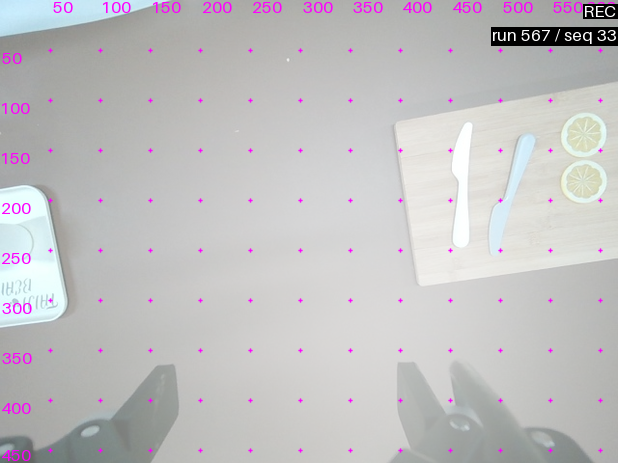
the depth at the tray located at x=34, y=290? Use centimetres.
60.4 centimetres
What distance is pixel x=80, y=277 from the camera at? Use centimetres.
59.8 centimetres
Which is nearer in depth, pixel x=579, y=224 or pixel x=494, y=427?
Pixel x=494, y=427
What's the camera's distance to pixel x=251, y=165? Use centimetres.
56.1 centimetres
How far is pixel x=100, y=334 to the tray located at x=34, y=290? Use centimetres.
13.1 centimetres
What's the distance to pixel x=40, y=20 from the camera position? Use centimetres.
57.0 centimetres
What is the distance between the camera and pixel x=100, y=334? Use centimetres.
60.2 centimetres
